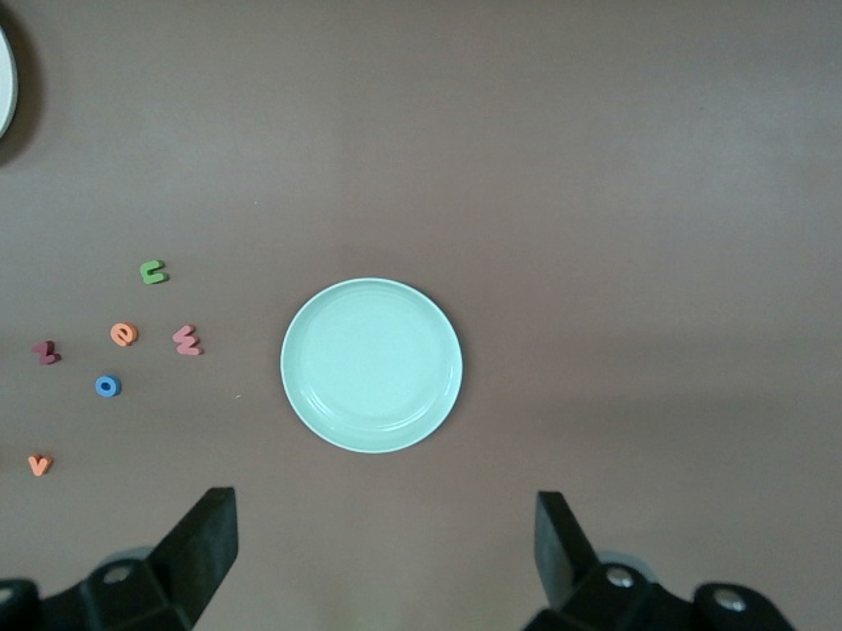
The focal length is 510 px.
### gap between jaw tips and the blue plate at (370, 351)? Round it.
~41 cm

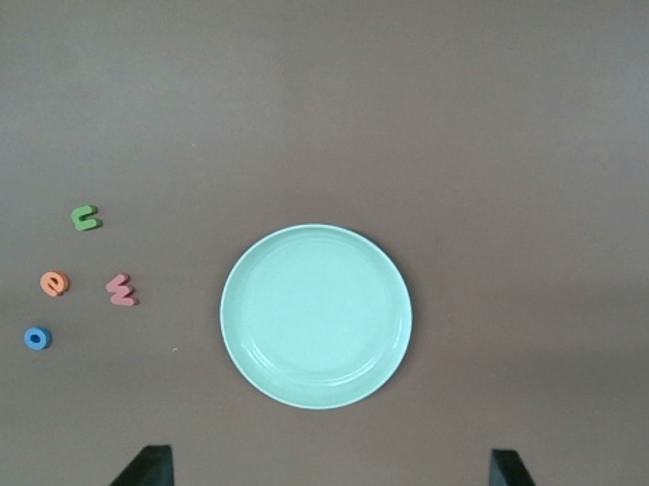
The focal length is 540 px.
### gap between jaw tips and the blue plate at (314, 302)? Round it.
~41 cm

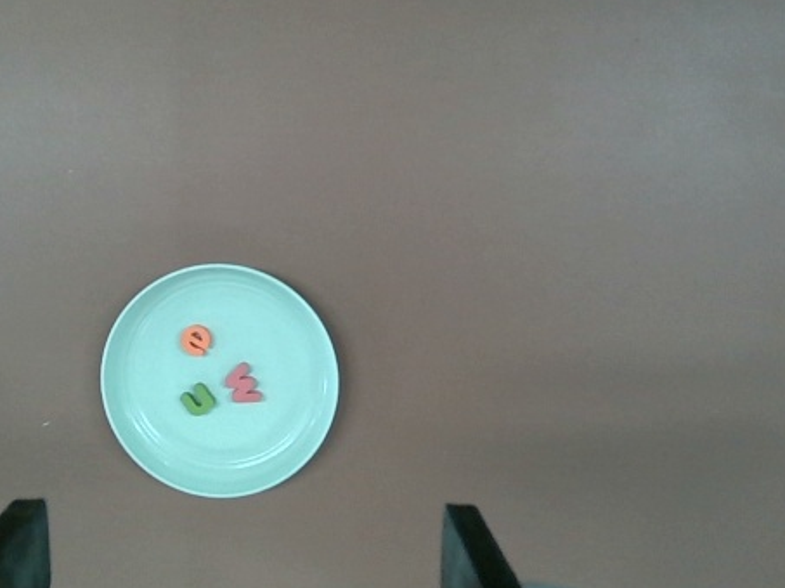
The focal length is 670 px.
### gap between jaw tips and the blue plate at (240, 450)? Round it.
~43 cm

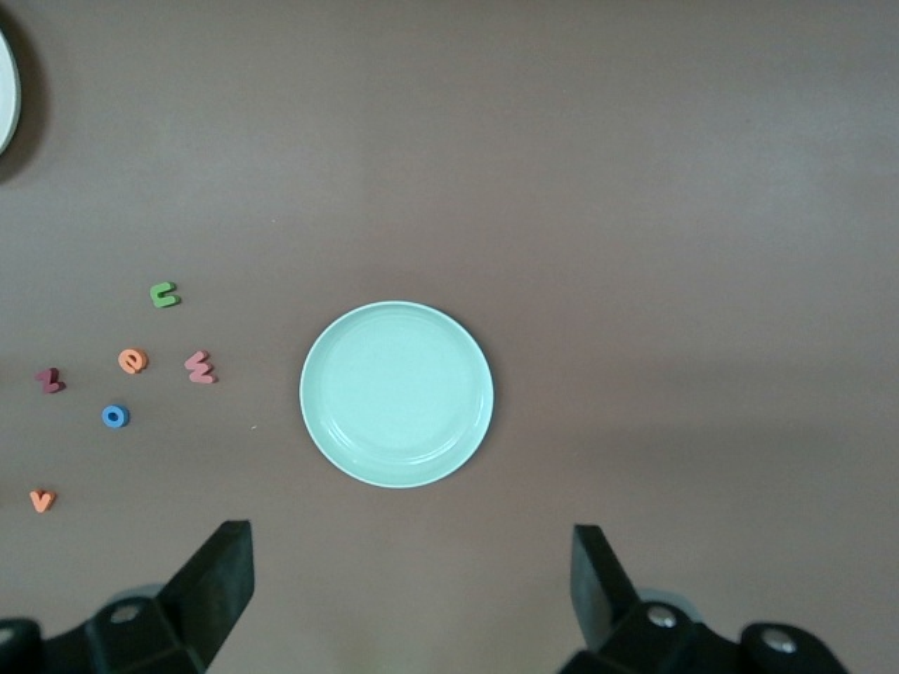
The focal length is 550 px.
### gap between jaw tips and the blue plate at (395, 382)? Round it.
~42 cm

